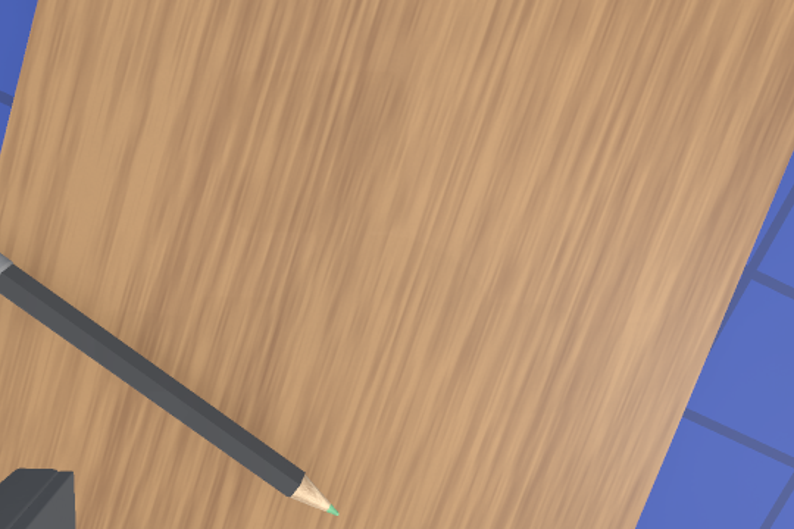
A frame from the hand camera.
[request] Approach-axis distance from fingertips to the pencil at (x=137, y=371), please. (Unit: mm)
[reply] 94 mm.
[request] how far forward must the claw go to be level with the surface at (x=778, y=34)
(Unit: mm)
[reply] 105 mm.
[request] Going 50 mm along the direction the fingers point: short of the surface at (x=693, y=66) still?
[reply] Yes.
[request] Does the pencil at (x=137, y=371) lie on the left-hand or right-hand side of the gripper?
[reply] Left.
